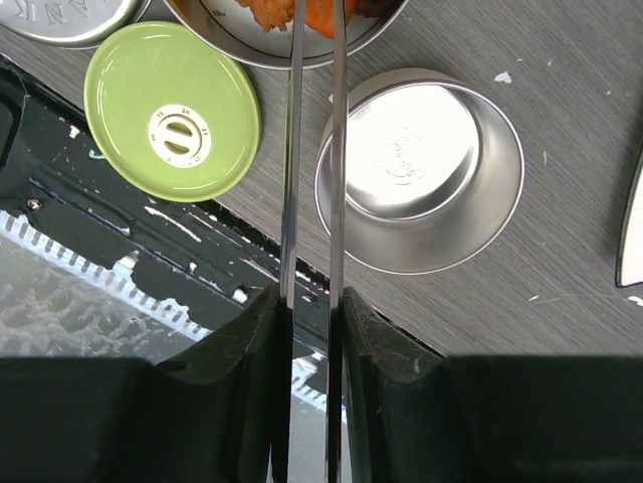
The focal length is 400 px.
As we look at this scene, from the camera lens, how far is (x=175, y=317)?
14.16 inches

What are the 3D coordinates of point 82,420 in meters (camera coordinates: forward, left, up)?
(0.032, 0.019, -0.014)

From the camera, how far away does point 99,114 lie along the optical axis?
0.839ft

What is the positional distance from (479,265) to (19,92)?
1.177 ft

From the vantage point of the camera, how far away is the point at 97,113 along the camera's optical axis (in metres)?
0.255

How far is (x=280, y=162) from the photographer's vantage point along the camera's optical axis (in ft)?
0.927

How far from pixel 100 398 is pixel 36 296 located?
1.316 feet

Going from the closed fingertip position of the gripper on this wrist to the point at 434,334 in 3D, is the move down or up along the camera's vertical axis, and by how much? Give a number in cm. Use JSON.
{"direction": "down", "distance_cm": 6.3}

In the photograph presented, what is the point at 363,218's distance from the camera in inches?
11.26

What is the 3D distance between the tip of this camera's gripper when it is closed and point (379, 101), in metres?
0.155

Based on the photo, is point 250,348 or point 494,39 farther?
point 494,39

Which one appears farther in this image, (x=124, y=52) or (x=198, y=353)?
(x=124, y=52)

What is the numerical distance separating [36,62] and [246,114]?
0.468ft

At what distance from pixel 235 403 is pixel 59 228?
1.053ft

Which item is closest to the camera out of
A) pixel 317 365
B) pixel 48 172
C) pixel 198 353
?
pixel 198 353

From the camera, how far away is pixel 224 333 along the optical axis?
9.6 centimetres

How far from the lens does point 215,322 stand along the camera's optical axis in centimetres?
36.0

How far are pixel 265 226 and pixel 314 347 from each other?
13.2cm

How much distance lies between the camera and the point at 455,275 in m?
0.324

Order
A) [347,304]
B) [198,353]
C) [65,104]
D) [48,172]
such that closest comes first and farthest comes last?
[198,353], [347,304], [65,104], [48,172]

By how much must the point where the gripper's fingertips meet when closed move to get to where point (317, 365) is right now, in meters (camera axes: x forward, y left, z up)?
(0.233, -0.004, -0.098)

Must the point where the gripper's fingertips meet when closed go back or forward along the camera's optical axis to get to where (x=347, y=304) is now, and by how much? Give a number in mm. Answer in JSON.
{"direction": "back", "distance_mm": 30}

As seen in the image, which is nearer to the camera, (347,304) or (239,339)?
(239,339)

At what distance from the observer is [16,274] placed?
343mm

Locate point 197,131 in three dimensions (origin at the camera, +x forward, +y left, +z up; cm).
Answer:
(26.2, 7.9, 7.6)

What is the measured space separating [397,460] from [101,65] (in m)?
0.272

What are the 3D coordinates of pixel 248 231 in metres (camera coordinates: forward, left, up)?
(0.315, 0.054, 0.011)
